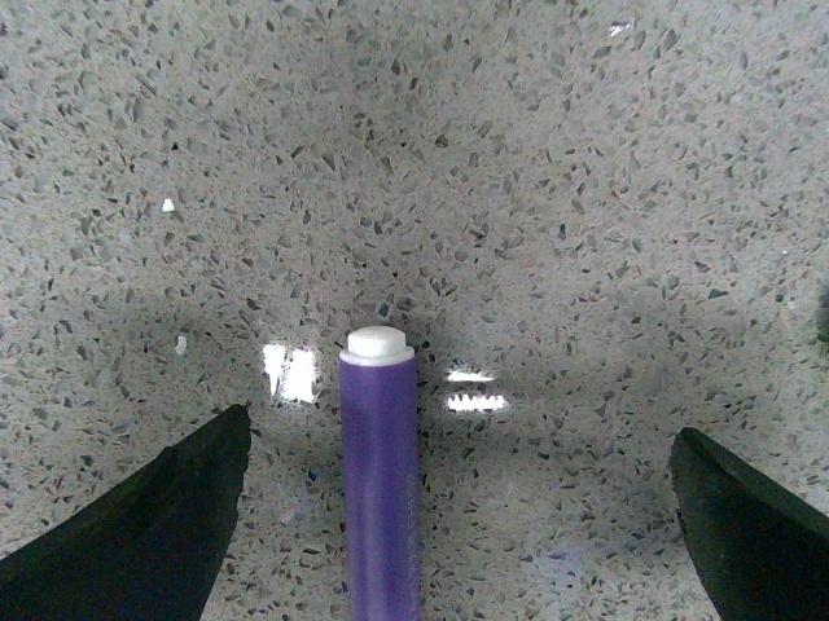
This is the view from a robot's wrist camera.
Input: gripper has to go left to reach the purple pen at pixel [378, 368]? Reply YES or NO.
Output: YES
